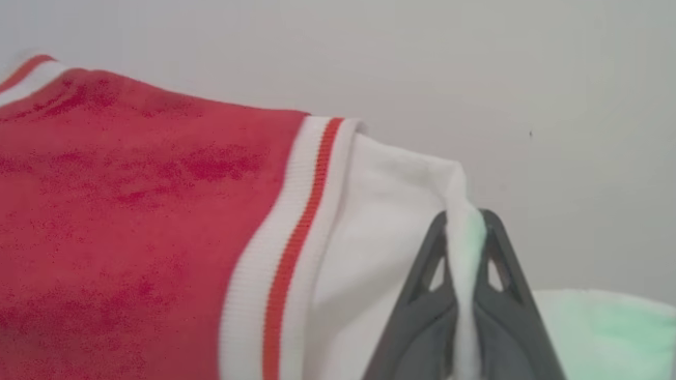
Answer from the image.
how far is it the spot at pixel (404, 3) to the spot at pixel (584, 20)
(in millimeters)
roughly 92 mm

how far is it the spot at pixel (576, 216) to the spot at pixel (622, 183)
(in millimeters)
roughly 29 mm

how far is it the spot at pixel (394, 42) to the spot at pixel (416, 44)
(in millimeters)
roughly 11 mm

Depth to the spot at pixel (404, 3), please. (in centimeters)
roughly 25.3 cm

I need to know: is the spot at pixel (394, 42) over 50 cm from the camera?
no

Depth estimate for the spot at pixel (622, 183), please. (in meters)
roughly 0.244 m

